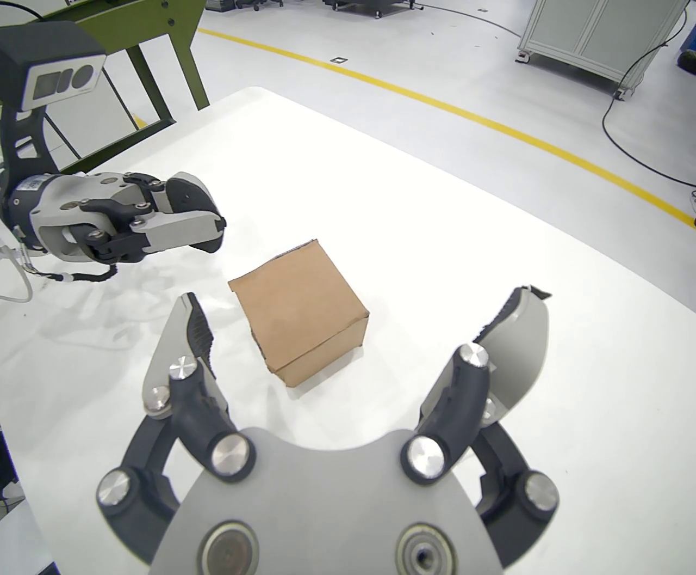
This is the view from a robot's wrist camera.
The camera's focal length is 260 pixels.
- Find the depth of point 561,429.
- Approximately 21.0 cm
- depth from camera for point 148,88
- Approximately 68.9 cm
- ok so the carton seen at 301,310 and point 170,60, which one is further away from the camera in this shot
- Point 170,60
- Give me the range from the camera to point 271,12.
- Approximately 301.4 cm
